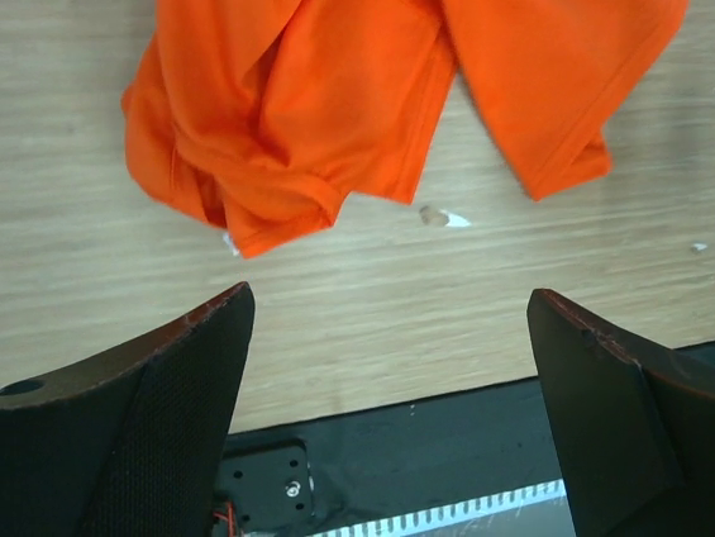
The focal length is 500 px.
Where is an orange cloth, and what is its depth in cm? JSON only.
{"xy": [287, 93], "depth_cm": 27.0}
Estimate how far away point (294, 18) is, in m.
0.260
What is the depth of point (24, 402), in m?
0.066
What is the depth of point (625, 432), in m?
0.088
